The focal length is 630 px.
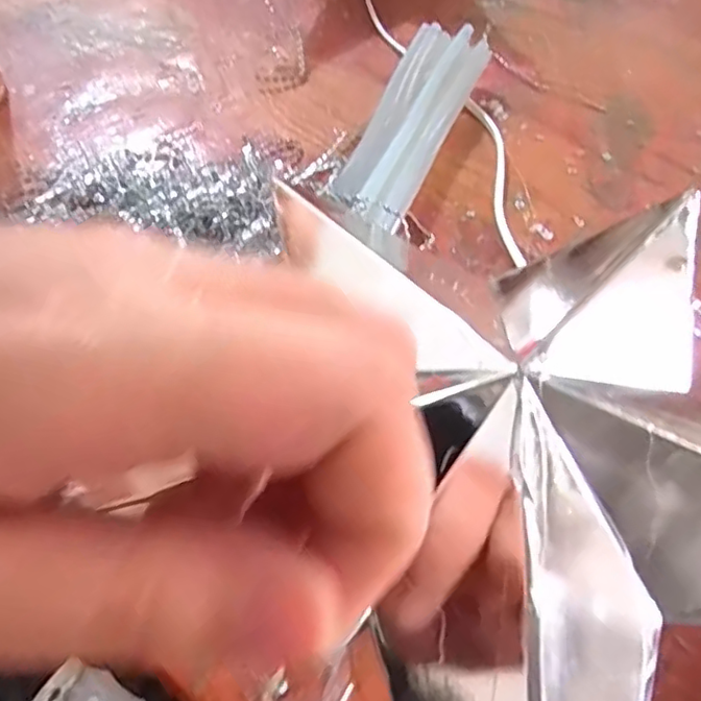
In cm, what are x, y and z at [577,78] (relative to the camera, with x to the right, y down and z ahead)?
(14.9, -17.8, 41.6)

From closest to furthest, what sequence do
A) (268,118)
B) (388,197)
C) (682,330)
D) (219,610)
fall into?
(219,610) → (682,330) → (388,197) → (268,118)

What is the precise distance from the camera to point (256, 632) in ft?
0.282

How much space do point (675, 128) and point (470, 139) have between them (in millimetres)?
128

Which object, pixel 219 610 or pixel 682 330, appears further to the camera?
pixel 682 330

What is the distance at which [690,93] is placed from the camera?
40.8 cm

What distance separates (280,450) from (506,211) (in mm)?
290

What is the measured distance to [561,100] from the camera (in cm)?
40.2

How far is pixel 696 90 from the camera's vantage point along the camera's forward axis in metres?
0.409

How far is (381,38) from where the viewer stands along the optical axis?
455 millimetres

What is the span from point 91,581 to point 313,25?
467 mm

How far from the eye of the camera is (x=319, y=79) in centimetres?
42.1

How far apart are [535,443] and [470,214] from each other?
213 mm

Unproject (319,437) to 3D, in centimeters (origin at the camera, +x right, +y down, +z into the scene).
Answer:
(-0.4, 1.1, 8.2)

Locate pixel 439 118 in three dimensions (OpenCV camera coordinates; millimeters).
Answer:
(51, -132, 361)

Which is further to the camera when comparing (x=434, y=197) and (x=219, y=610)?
(x=434, y=197)

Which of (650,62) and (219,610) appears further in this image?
(650,62)

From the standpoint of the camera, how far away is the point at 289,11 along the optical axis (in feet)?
1.584

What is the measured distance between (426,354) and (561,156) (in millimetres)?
258

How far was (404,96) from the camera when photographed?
1.203ft

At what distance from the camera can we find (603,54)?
43.2 cm

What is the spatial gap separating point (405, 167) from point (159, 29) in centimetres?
25.1

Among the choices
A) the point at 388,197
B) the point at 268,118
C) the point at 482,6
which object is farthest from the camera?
the point at 482,6
